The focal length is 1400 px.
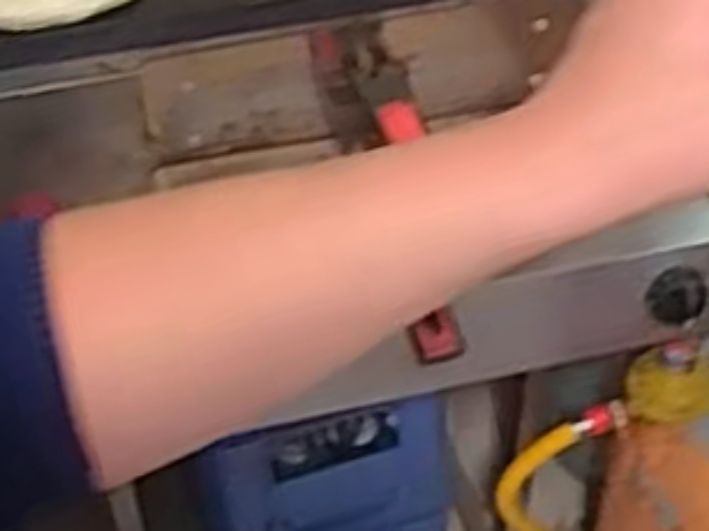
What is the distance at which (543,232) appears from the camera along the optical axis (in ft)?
1.528

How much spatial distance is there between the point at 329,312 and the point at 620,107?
0.119 meters

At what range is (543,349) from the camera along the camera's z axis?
1.135m

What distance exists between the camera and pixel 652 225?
1.124 meters

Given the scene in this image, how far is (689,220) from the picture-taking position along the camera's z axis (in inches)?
44.36

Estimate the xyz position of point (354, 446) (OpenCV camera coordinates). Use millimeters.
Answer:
(0, 193, 1494)

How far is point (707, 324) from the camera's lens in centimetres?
115.3

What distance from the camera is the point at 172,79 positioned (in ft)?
3.086

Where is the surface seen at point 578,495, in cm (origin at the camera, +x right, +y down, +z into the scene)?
(30.5, 31.2, 190.0)

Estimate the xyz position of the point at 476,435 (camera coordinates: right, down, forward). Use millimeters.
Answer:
(170, 235, 1936)

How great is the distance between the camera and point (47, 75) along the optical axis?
35.99 inches

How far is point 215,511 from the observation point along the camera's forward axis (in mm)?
1473

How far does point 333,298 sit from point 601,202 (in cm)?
9.6

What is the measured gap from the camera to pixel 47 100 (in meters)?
0.928

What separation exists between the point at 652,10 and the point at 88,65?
536mm
